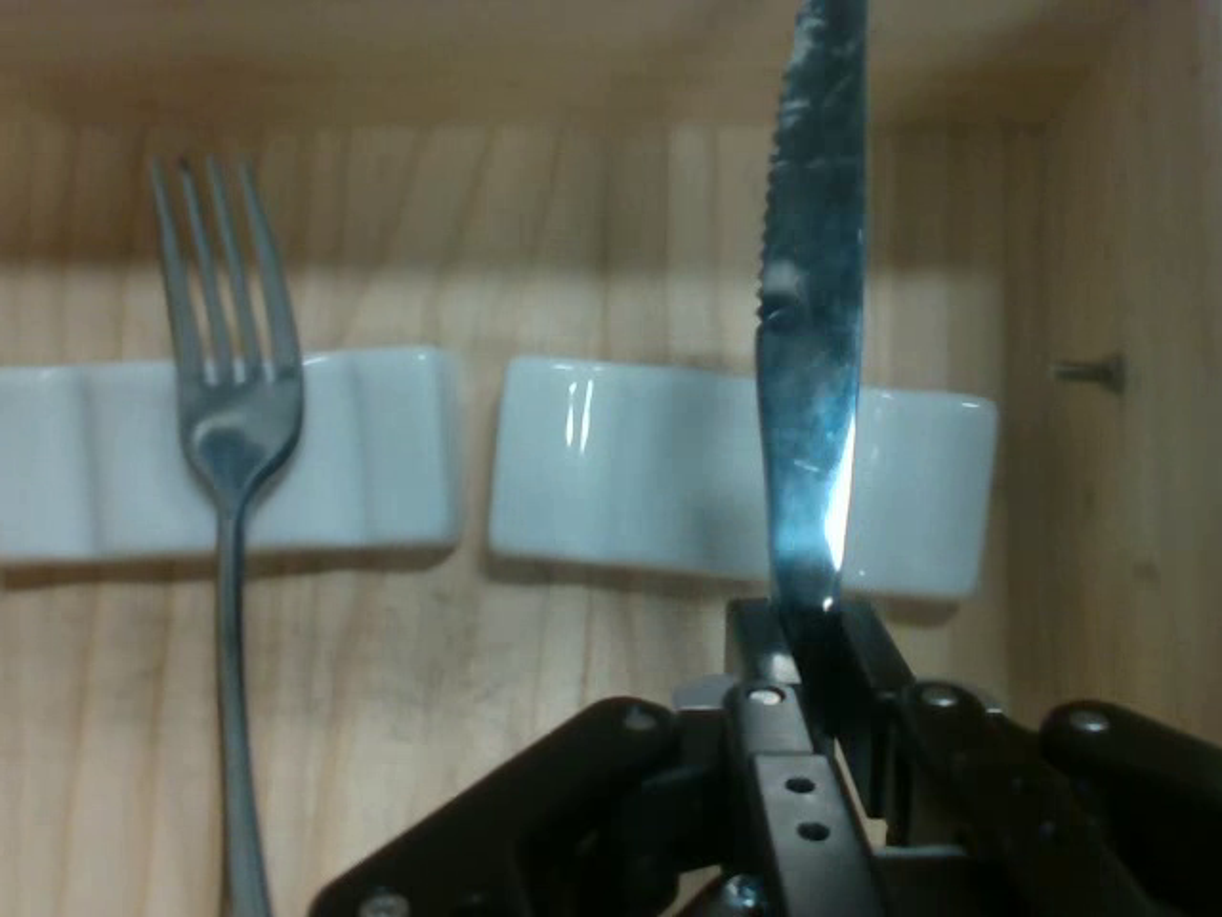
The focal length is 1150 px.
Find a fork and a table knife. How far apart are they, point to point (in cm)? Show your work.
Fork: at (226, 411), depth ~ 26.1 cm
Table knife: at (812, 308), depth ~ 17.1 cm
Offset in the image plane ~ 11.7 cm
Depth offset = 26.1 - 17.1 = 9.0 cm
Total distance = sqrt(offset in the image plane**2 + depth offset**2) = sqrt(11.7**2 + 9.0**2) = 14.8 cm
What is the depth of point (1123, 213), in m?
0.239
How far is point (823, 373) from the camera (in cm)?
17.2
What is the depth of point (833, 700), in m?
0.167
